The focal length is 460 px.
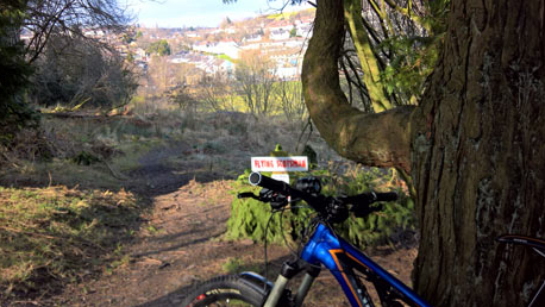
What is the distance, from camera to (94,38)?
10.3m

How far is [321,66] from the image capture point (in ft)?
10.4

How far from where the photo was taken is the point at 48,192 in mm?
6492

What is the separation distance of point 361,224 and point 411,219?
22.6 inches

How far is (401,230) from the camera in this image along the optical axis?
5436 mm

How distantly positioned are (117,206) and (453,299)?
593 centimetres

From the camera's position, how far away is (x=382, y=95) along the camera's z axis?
4858 millimetres

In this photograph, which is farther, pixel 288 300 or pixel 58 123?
pixel 58 123

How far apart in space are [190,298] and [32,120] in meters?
9.36

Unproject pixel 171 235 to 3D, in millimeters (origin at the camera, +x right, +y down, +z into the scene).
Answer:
(-1334, 1079, 6015)

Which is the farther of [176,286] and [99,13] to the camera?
[99,13]

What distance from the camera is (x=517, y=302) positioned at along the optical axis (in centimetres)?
173

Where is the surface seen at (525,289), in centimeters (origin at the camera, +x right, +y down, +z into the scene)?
(91, 49, 171)

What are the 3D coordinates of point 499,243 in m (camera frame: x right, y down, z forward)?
(0.83, 0.33, 1.74)

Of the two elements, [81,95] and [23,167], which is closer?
[23,167]

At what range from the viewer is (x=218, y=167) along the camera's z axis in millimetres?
11437

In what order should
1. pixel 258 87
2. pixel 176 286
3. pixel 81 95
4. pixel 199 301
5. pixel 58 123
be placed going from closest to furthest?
1. pixel 199 301
2. pixel 176 286
3. pixel 58 123
4. pixel 81 95
5. pixel 258 87

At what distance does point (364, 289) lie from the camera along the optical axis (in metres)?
1.78

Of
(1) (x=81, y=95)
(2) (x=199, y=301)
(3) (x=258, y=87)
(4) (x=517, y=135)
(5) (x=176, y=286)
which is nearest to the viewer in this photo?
(4) (x=517, y=135)

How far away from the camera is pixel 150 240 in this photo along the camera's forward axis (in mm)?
5781

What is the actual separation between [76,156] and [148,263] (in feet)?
21.7

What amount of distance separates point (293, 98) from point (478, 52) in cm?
1846

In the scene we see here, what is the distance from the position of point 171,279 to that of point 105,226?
2.01m
